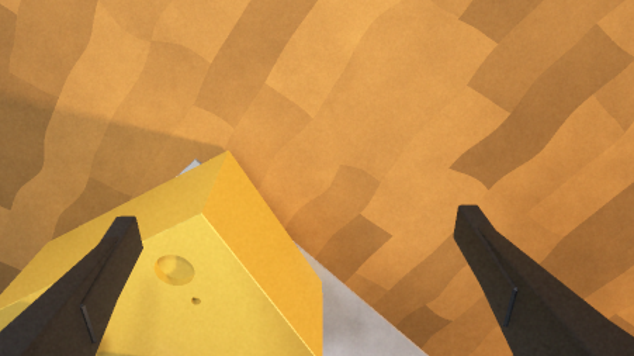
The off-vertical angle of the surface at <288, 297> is 0 deg.
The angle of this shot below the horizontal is 59 deg.
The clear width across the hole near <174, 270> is 2 cm.
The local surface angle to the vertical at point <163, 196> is 0 deg.
